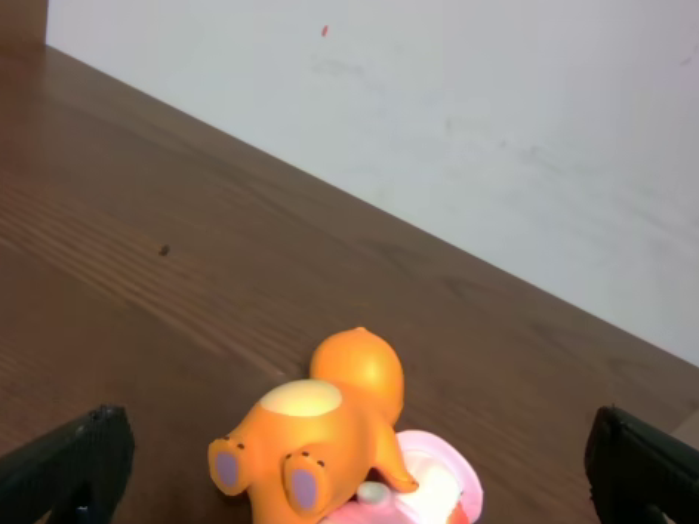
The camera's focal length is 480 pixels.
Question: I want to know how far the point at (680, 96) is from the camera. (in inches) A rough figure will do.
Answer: That's 19 in.

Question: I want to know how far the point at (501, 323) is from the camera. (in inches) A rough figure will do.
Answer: That's 20 in.

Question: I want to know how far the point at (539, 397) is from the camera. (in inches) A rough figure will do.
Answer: That's 17 in.

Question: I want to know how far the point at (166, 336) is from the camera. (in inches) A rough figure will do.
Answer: That's 13 in.

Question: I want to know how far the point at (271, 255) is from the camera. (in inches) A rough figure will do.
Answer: That's 18 in.

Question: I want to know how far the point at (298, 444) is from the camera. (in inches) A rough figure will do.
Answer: That's 8 in.

